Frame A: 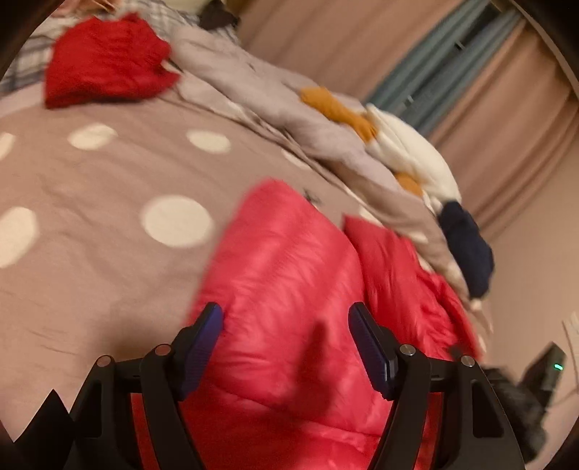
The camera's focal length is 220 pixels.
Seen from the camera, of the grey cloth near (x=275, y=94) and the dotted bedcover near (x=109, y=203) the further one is the grey cloth.
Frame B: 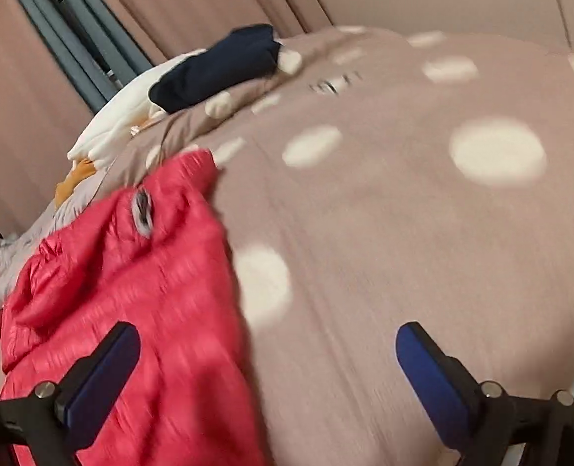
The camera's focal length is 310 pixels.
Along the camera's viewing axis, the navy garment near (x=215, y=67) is 0.60 metres out.
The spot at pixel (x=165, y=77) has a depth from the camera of 0.61 metres.
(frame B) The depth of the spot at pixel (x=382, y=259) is 0.15 metres.
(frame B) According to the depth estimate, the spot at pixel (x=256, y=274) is 0.19 metres from the camera.
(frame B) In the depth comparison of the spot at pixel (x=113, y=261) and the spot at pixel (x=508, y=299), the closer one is the spot at pixel (x=508, y=299).
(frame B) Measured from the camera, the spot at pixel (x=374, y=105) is 0.29 metres away.
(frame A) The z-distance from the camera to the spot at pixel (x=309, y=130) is 0.45 metres.
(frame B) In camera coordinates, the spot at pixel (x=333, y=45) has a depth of 0.59 metres.
